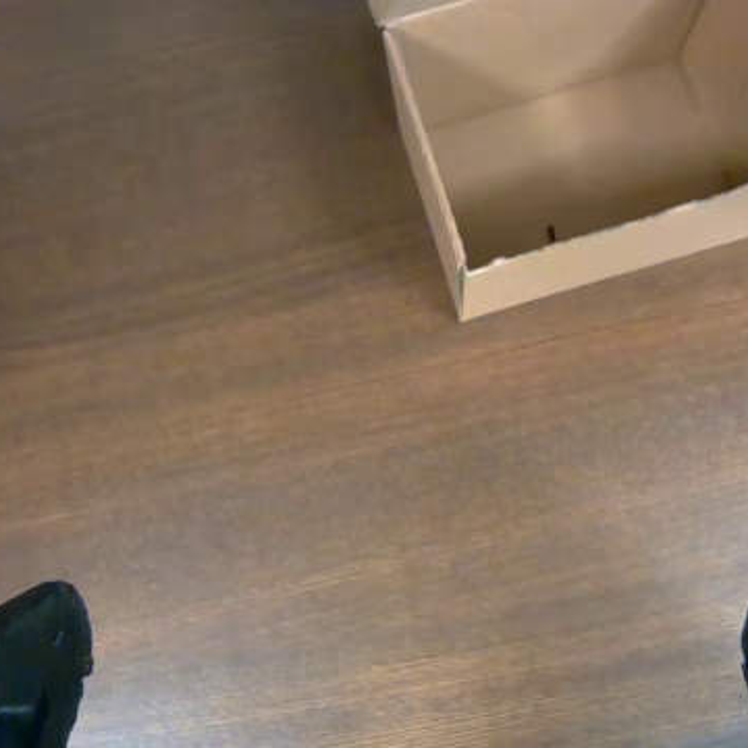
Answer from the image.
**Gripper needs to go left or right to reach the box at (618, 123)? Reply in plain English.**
It's right for the box.

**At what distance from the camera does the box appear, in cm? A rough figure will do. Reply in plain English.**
Close to 43 cm.

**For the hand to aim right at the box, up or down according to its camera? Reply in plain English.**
Up, in the camera frame.

